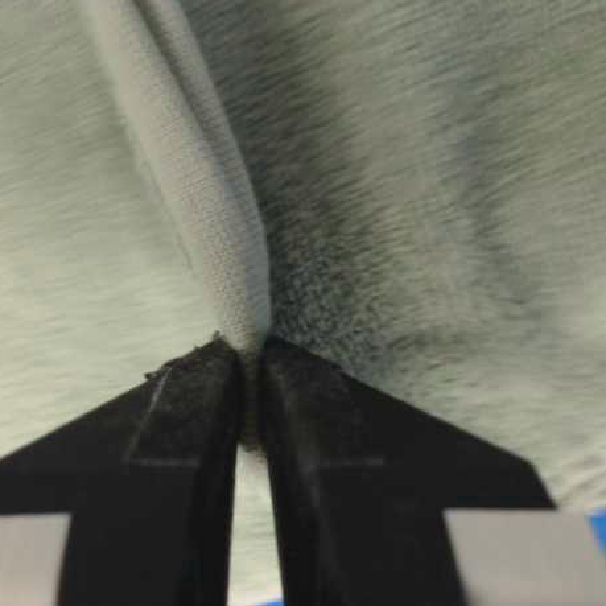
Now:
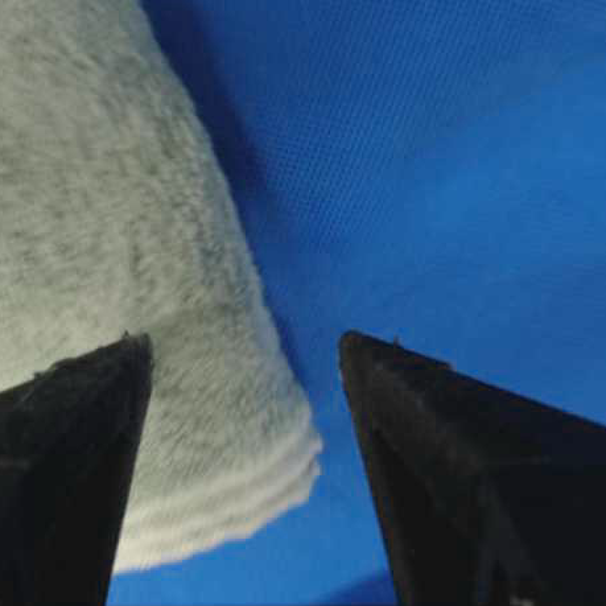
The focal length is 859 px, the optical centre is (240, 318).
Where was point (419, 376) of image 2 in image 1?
on the gripper
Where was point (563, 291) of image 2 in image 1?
out of view
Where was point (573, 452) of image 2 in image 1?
on the gripper
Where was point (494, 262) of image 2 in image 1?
out of view
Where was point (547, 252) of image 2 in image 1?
out of view
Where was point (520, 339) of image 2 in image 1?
out of view
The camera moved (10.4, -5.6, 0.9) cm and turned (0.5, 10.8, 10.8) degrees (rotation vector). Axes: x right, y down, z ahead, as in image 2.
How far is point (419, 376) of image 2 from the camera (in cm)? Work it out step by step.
In image 1: it moves with the camera, so can't triangulate
Estimated depth ≈ 12.4 cm
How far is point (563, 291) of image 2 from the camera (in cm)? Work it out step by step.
In image 1: out of view, so can't triangulate
Estimated depth ≈ 21.2 cm
